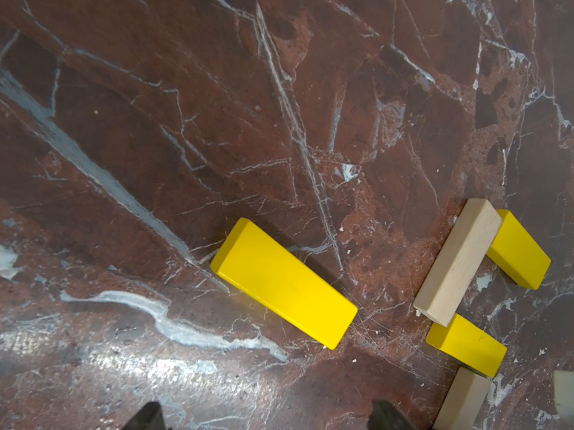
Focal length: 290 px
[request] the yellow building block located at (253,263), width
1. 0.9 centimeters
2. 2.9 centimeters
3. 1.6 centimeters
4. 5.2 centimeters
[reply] 2.
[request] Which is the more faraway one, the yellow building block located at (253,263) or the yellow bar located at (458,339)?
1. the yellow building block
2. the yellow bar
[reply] 2.
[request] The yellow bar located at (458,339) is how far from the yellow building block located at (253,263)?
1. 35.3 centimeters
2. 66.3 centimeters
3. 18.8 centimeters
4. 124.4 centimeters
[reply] 3.
